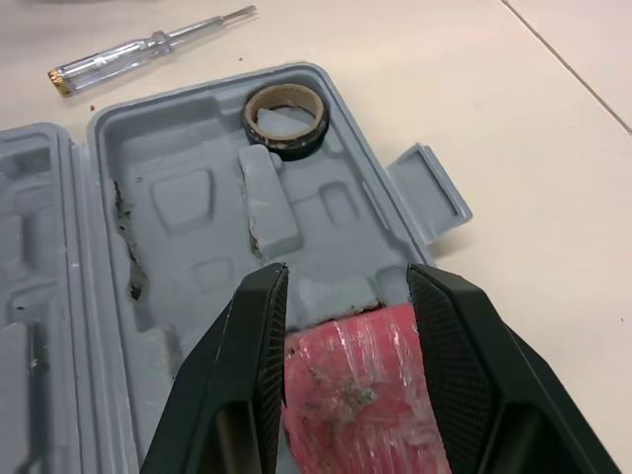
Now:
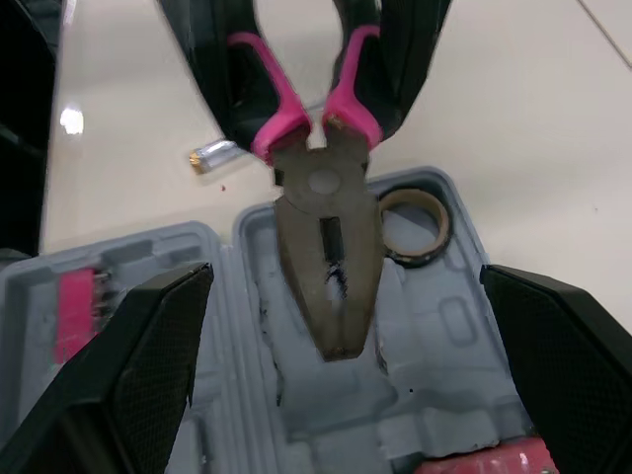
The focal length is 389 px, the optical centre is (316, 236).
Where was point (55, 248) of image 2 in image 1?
out of view
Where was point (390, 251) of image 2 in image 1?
[263, 138]
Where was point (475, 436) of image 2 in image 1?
[354, 302]
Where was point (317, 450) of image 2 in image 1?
[176, 339]
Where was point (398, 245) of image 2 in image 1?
[271, 132]
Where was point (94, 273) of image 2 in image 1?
out of view
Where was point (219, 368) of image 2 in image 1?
[61, 262]
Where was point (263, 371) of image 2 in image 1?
[115, 263]
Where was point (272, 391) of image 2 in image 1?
[125, 283]
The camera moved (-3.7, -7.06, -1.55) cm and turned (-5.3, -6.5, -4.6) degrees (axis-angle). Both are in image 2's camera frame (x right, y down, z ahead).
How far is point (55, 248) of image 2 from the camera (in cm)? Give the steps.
Same point in image 1: out of view, so can't triangulate
Estimated depth ≈ 21.9 cm
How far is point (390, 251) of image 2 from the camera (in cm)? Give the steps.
Same point in image 1: (263, 138)
Lens distortion: small
Without the rotation = (263, 138) rotated by (5.3, 6.5, 4.6) degrees = (316, 97)
Disparity in y = 97 - 251 = -154 px
Pixels from centre = 97 - 236 = -139 px
Depth = (focal length × move down - pixels from centre × move ahead) / disparity = (389 × (-7.06) - (-139) × (-1.55)) / (-154) = (-2746.34 - 215.45) / (-154) = -2961.79 / (-154) = 19.2 cm
